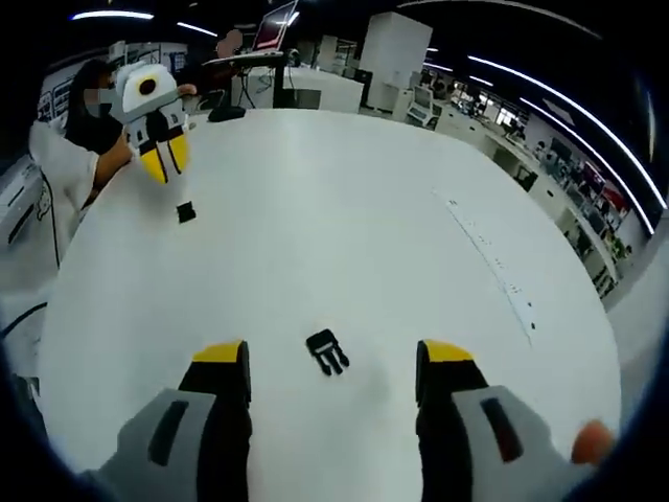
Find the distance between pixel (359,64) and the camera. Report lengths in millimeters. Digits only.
3612
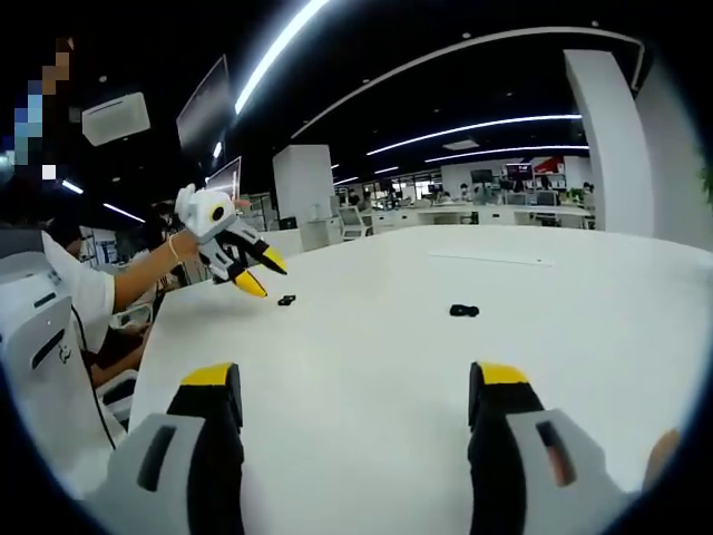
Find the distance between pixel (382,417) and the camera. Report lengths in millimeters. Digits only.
127
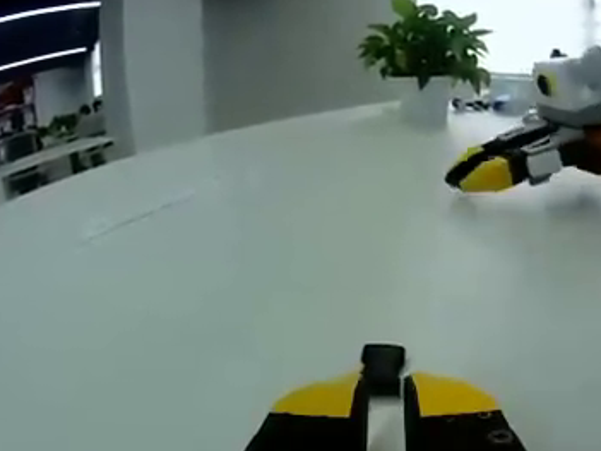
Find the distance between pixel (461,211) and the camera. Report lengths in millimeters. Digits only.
314
